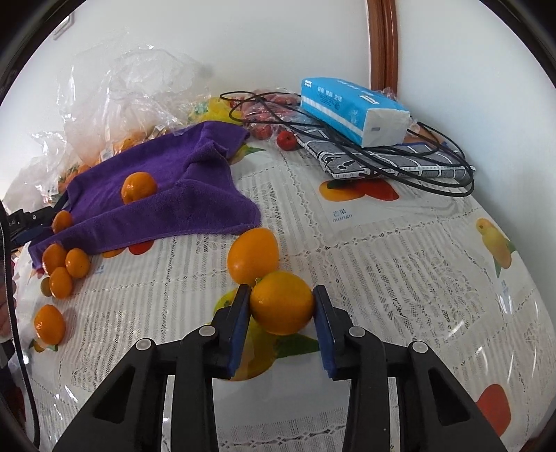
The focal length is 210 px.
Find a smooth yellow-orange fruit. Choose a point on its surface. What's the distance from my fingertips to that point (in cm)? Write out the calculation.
Where the fingertips would meet: at (283, 295), depth ≈ 12.9 cm
Smooth yellow-orange fruit: at (253, 253), depth ≈ 12.6 cm
Ahead = object depth − fingertip depth = 12.6 − 12.9 = -0.3 cm
Right of the fingertips ≈ -1.8 cm
Down from the fingertips ≈ -2.7 cm
Straight-line distance = √(ahead² + right² + down²) = √((-0.3)² + (-1.8)² + (-2.7)²) = 3.3 cm
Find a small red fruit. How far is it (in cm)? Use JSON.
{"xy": [286, 142], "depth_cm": 26.1}
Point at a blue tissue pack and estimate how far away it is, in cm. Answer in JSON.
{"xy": [364, 115], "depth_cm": 20.0}
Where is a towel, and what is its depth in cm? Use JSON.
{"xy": [197, 198], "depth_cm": 16.8}
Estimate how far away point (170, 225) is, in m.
0.174
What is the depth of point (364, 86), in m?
0.430
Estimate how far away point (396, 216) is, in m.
0.169
